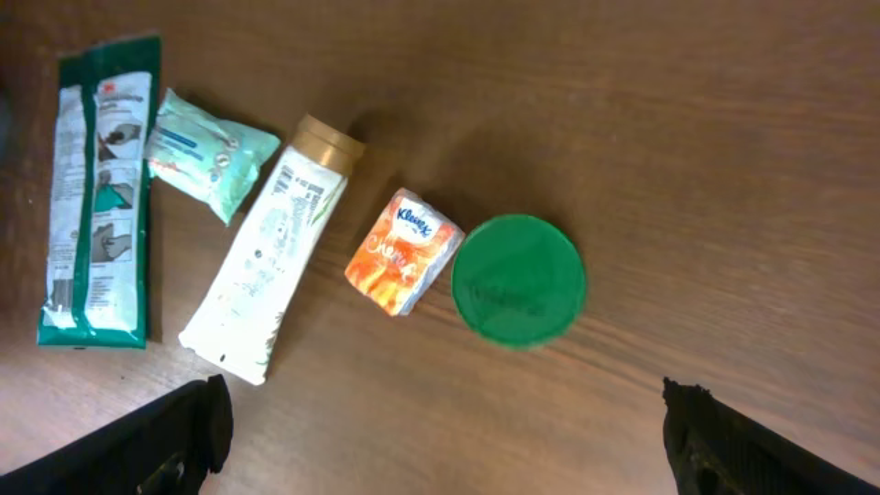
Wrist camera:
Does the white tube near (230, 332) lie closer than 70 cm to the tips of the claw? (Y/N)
Y

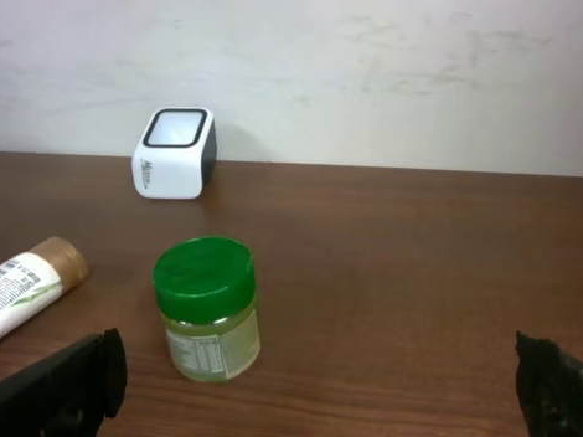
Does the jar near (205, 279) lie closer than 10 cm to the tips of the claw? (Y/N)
N

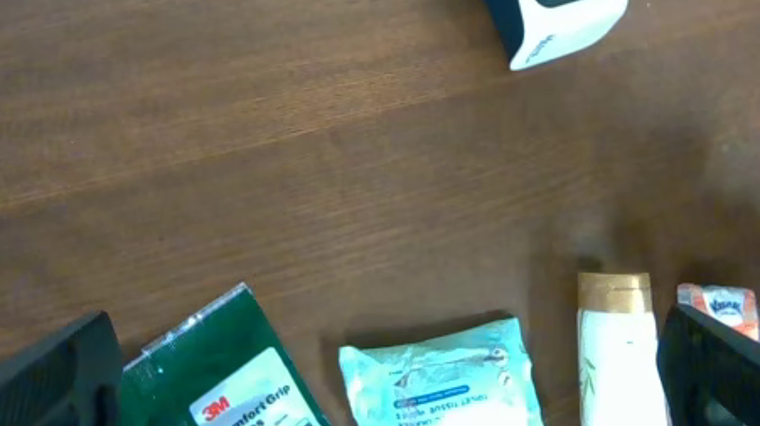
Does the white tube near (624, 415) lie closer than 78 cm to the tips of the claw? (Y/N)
Y

